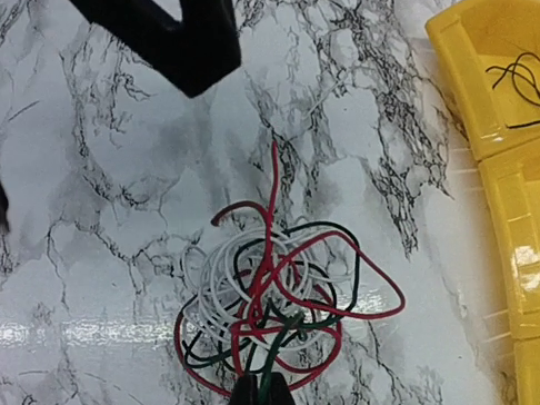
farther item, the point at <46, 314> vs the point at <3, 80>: the point at <3, 80>
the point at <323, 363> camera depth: 211 mm
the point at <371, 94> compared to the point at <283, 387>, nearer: the point at <283, 387>
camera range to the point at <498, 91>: 281 mm
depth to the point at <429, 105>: 272 mm
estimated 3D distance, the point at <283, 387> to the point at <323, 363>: 141 mm
